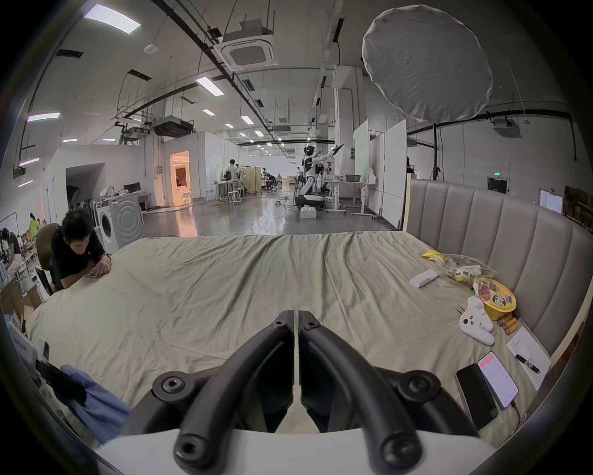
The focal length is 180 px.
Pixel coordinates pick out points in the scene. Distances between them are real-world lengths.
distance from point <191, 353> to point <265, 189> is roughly 6.998 m
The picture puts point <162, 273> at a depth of 0.573 m.
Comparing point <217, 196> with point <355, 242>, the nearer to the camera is point <355, 242>.
